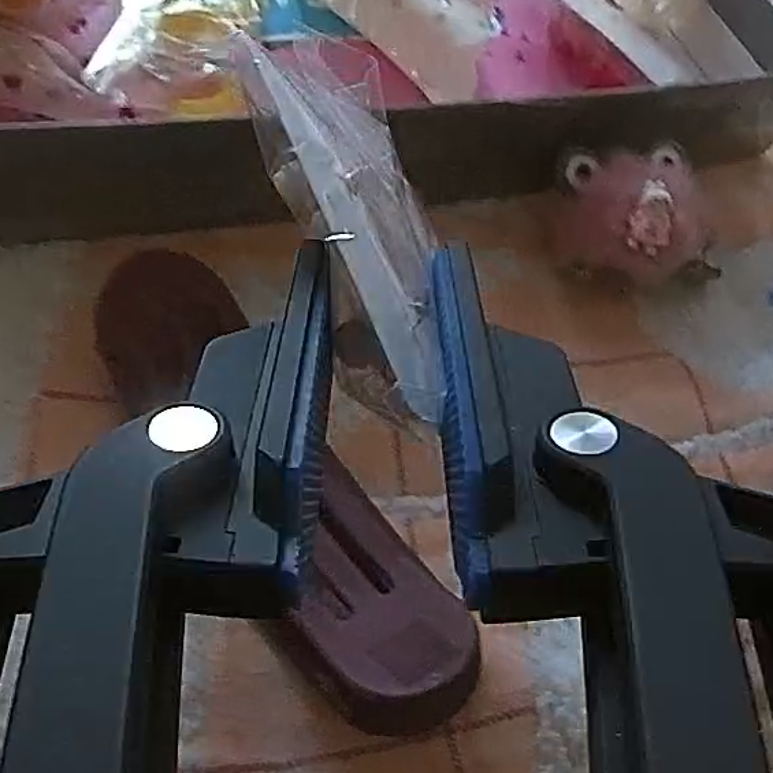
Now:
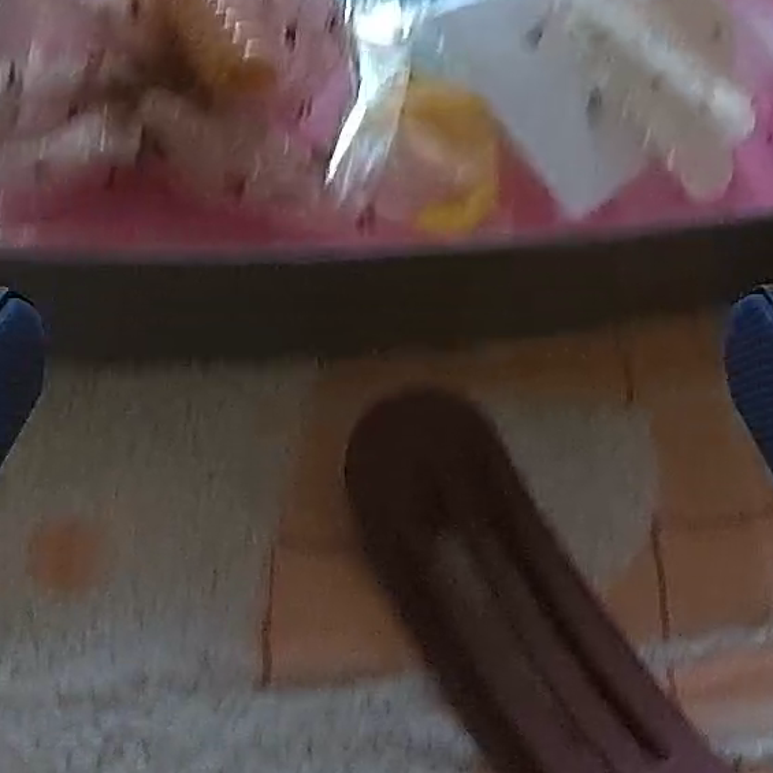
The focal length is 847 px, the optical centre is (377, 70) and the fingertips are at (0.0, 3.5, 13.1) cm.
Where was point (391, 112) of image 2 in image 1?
[152, 23]
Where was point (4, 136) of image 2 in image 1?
out of view
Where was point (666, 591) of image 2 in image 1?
[402, 448]
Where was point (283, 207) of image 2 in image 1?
[55, 101]
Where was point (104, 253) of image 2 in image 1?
out of view
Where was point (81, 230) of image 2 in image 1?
out of view
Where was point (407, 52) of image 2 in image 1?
out of view
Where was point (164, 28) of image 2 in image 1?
out of view
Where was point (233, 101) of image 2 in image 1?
[14, 15]
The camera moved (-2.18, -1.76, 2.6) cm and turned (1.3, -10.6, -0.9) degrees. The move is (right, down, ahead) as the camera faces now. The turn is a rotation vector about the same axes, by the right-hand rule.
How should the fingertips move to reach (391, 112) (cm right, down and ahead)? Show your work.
Match in image 1: (152, 23)
Lens distortion: too large to triangulate
Depth by eye: about 19.5 cm
Right of the camera = (x - centre x) * depth / focal length = (391 - 377) * 19.5 / 847 = 0.3 cm
Down from the camera = (y - centre y) * depth / focal length = (112 - 70) * 19.5 / 847 = 1.0 cm
From the fingertips = (right, down, depth) - fingertips = (0.3, 1.0, 19.5) - (0.0, 3.5, 13.1) = (0.3, -2.5, 6.4) cm
Between the fingers? no
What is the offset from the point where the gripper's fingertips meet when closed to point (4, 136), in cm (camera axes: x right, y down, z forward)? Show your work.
Match in image 1: out of view, so can't triangulate
Depth by eye: about 16.2 cm
Right of the camera: about -7.7 cm
Down from the camera: about 1.3 cm
From the fingertips = (right, down, depth) - fingertips = (-7.7, 1.3, 16.2) - (0.0, 3.5, 13.1) = (-7.7, -2.2, 3.1) cm
Between the fingers? no
